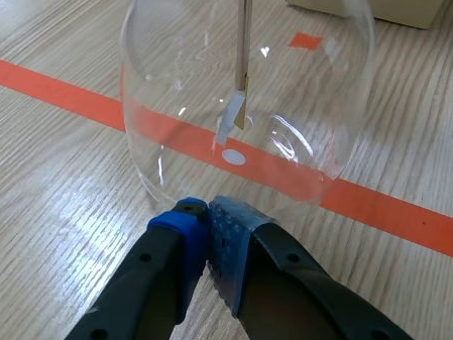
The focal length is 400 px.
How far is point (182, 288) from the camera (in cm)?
12.8
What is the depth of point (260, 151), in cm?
19.5
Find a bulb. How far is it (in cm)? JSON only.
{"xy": [266, 143], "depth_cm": 19.8}
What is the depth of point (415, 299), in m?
0.15
